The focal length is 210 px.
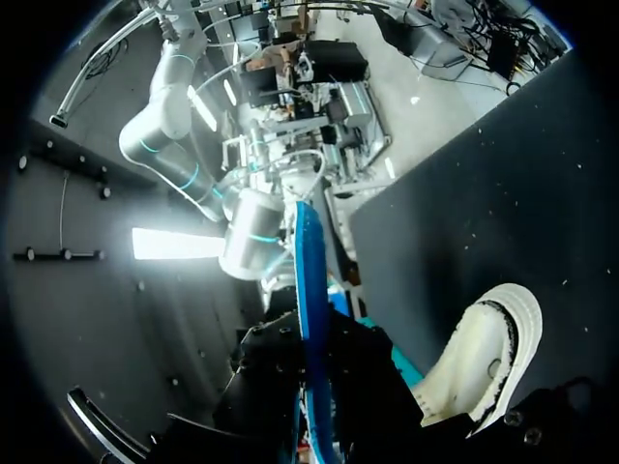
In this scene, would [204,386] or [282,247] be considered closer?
[282,247]

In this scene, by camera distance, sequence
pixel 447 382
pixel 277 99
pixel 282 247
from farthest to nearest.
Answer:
pixel 277 99 > pixel 282 247 > pixel 447 382

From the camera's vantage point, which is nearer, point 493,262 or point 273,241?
point 493,262

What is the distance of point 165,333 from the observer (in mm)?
2234

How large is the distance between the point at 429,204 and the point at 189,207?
4.52m

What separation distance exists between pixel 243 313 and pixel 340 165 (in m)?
5.29

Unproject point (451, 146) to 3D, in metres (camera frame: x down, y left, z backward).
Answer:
(-0.096, -0.135, -0.161)

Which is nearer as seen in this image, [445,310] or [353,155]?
[445,310]

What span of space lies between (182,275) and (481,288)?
4212 mm

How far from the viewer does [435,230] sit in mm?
229

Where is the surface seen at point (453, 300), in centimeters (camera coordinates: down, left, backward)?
(7.6, -16.8, -20.8)

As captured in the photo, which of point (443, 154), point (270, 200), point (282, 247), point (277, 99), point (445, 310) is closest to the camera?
point (443, 154)

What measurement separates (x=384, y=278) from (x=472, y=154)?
1.212 ft

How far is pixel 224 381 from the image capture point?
3.41 m

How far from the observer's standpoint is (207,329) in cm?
366.5

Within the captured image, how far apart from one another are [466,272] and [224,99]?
744.8cm

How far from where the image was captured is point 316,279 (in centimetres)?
9.9

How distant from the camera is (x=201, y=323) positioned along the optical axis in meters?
3.51

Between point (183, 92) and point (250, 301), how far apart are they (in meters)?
6.47

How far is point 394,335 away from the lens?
44.5cm

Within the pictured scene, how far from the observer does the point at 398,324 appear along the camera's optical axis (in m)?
0.41

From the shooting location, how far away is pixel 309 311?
93 millimetres

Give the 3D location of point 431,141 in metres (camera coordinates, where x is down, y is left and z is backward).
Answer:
(-0.623, -0.716, -1.042)
